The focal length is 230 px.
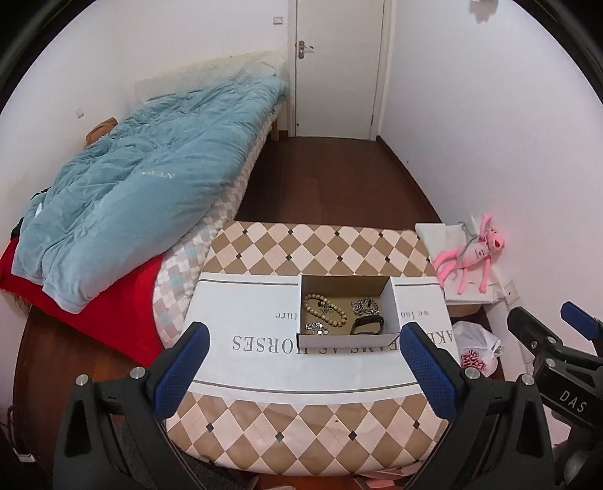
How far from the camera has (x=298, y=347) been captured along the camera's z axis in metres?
0.403

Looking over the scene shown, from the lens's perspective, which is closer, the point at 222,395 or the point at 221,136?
the point at 222,395

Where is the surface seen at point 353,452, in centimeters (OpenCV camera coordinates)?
(8.3, 32.5, 27.2)

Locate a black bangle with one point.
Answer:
(368, 325)

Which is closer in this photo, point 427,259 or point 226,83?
point 427,259

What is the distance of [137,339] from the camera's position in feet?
1.454

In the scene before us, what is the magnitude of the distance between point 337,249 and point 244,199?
41.65 inches

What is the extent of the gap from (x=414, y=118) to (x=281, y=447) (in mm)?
1934

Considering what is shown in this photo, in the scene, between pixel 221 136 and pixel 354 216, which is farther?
pixel 354 216

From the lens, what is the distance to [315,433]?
299mm

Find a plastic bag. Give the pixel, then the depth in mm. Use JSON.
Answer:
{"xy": [477, 352], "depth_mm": 619}

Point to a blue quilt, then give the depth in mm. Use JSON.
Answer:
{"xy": [143, 181], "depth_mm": 450}

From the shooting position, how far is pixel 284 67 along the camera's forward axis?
153.7 centimetres

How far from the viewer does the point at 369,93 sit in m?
1.797

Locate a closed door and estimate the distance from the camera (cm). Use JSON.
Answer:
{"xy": [339, 68], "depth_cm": 161.5}

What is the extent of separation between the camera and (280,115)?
1.999m

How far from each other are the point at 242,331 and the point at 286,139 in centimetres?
217.9

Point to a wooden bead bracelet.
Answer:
(341, 315)

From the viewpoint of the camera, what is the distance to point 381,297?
0.465m

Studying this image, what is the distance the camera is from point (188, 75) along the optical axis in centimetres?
145.9

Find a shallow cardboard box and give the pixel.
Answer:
(398,302)

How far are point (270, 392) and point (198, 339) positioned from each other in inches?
12.46

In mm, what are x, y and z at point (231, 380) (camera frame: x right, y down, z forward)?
(-128, 221, 355)
